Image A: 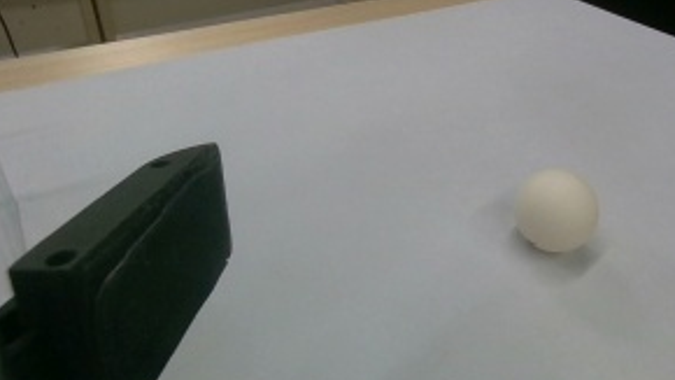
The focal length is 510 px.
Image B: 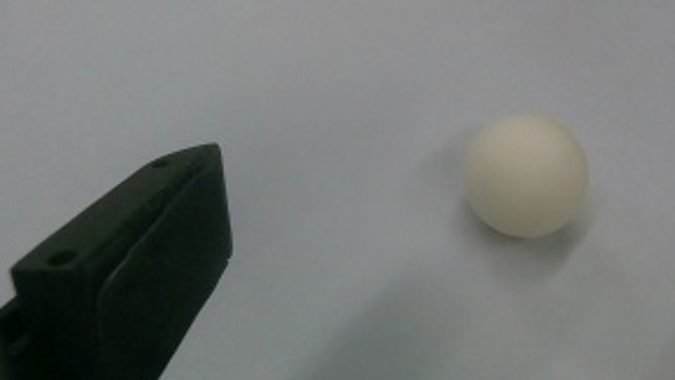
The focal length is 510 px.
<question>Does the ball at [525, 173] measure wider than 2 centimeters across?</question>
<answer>Yes</answer>
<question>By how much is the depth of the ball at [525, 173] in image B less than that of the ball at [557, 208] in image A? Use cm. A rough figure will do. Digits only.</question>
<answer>8</answer>
